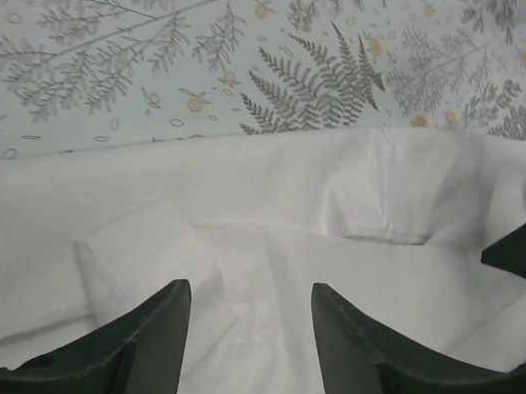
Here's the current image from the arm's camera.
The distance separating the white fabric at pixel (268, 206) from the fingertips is 133 mm.
